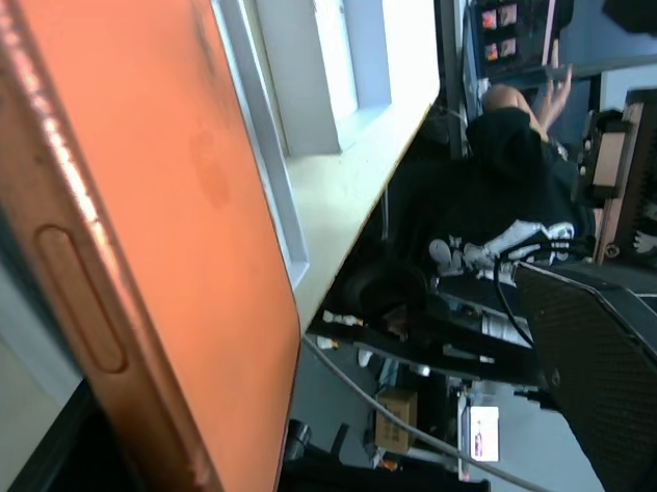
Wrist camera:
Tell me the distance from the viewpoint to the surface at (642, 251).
0.154 metres.
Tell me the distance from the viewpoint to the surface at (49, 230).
0.048 metres.
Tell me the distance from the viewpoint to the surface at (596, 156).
0.154 metres.
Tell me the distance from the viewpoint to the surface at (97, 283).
0.048 metres.
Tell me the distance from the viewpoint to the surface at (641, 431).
0.062 metres.
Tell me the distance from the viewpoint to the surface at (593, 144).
0.155 metres.
